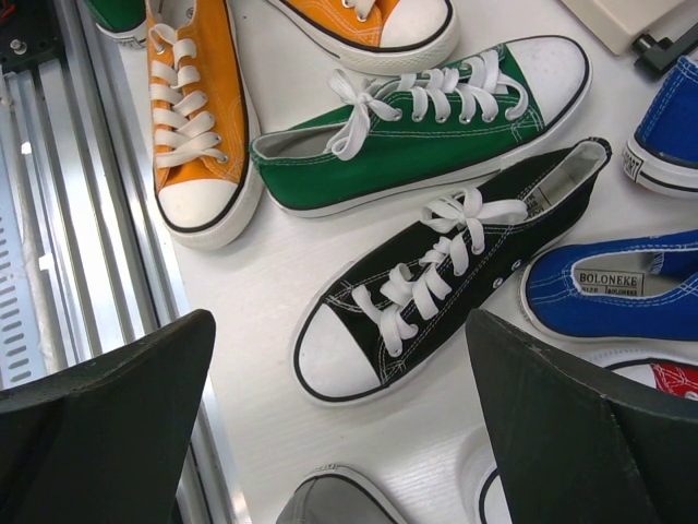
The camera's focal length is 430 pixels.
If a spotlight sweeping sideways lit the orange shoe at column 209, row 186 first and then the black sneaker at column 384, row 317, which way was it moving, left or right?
right
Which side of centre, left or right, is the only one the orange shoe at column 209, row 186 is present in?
left
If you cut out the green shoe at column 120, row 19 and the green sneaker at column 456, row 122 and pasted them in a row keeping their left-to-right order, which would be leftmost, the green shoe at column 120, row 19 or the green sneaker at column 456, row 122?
the green shoe
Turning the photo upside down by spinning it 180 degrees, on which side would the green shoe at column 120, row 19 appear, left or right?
right
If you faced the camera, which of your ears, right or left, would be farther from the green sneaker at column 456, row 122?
right
